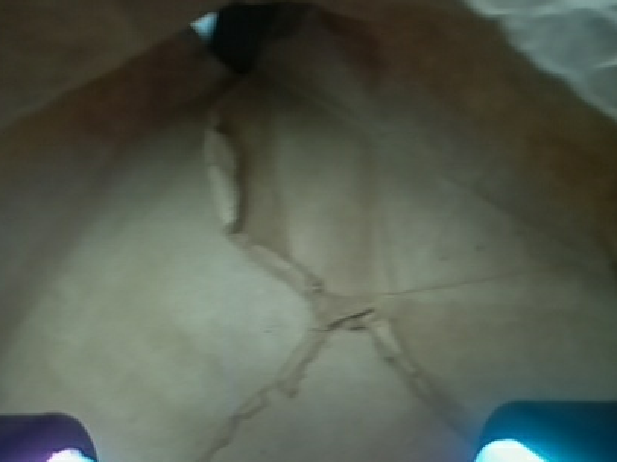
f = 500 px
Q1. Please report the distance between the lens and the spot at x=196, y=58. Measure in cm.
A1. 15.3

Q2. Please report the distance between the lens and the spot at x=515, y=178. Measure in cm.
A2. 14.4

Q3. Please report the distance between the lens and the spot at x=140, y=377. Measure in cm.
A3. 14.3

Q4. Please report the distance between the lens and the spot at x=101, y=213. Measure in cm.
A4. 15.3

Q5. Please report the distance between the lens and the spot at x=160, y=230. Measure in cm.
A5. 15.3

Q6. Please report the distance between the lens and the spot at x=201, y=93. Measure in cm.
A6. 15.7

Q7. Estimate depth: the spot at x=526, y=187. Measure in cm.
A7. 14.3

